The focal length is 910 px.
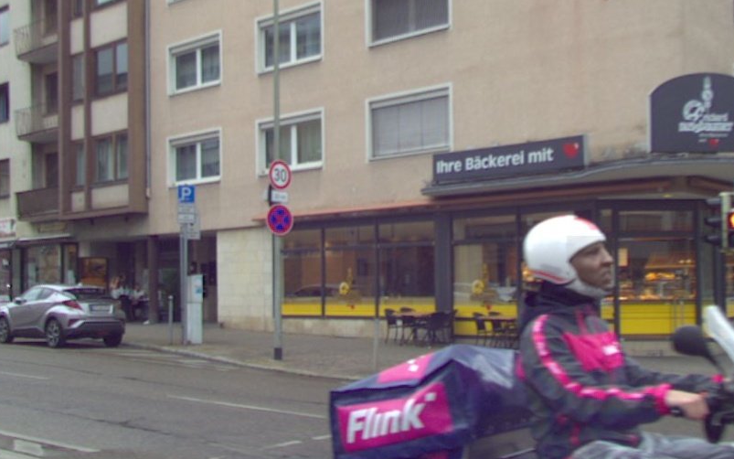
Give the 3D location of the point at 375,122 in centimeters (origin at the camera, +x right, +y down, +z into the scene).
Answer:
(17, -257, 2295)

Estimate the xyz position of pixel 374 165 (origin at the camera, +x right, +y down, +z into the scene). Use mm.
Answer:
(156, -1554, 22737)

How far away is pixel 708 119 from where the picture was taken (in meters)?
16.8

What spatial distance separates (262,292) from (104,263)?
43.7ft

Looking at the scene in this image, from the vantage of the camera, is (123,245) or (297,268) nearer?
(297,268)

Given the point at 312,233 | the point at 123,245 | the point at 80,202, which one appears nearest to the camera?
the point at 312,233

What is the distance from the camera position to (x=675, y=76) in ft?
54.9

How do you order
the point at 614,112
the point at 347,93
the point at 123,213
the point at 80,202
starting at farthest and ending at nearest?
the point at 80,202 → the point at 123,213 → the point at 347,93 → the point at 614,112

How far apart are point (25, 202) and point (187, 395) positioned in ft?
75.6

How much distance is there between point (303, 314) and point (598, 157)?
9.10m

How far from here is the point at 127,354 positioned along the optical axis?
20622 millimetres

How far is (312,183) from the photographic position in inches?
950

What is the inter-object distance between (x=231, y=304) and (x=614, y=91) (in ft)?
41.0

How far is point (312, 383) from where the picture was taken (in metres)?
14.3

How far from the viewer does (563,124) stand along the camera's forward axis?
19.5 meters

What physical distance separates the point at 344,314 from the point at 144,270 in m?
11.1

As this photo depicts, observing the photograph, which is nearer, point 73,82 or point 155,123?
point 155,123

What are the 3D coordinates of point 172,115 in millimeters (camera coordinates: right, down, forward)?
(-6045, -3409, 28081)

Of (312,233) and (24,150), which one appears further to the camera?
(24,150)

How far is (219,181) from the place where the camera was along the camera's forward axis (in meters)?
26.5

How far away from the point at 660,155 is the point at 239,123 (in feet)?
43.3

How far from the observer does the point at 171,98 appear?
28181 millimetres

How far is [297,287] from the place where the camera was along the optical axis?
30.8 meters
